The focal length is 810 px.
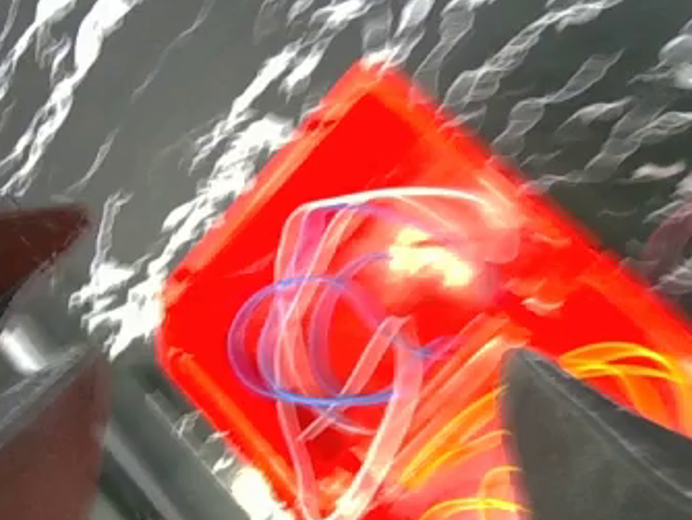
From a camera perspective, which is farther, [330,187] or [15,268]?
[330,187]

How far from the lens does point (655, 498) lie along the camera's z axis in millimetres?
85

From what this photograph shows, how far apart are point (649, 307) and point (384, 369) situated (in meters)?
0.14

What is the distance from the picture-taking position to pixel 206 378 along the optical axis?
390 millimetres

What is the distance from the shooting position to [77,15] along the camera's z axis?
503mm

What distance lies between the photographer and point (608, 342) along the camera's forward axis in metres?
0.31

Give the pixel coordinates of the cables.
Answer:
[344,357]

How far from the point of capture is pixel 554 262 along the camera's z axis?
1.016ft

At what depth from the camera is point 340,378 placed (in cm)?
41.0

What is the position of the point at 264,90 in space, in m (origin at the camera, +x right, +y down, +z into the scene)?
(-0.046, -0.095, 0.451)

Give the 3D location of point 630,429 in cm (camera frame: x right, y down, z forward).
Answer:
(3.6, 2.2, 10.4)

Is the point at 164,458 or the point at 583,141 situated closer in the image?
the point at 583,141

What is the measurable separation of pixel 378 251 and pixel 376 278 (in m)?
0.01

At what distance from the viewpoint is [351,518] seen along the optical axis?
319 mm

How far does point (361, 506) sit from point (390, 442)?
1.08 inches

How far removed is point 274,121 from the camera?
1.463ft

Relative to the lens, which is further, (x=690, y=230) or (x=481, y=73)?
(x=481, y=73)

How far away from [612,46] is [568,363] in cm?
16.6

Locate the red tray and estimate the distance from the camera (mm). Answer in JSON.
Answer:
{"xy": [195, 340], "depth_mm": 394}
